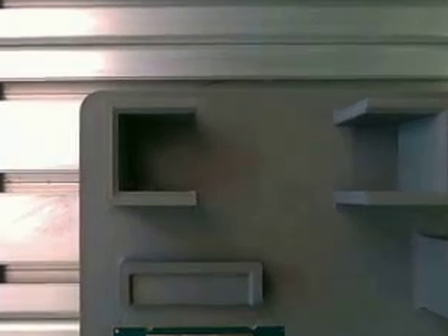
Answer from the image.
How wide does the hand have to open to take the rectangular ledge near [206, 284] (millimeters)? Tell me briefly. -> I'd say 17mm.
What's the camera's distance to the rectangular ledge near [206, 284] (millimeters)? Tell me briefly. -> It's about 240mm away.
